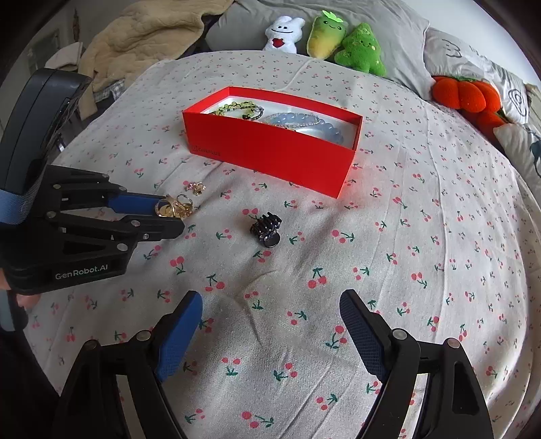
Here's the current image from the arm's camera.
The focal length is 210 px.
The spot at pixel (x=306, y=251) is how far from the camera?
It's about 15.8 cm away.

The spot at pixel (x=222, y=232) is how far from the camera?
It's about 16.6 cm away.

The spot at pixel (x=142, y=124) is how far from the camera?
It's about 26.1 cm away.

The spot at pixel (x=228, y=254) is how far from the camera?
It's about 15.5 cm away.

The spot at pixel (x=242, y=364) is how far from the camera?
It's about 10.4 cm away.

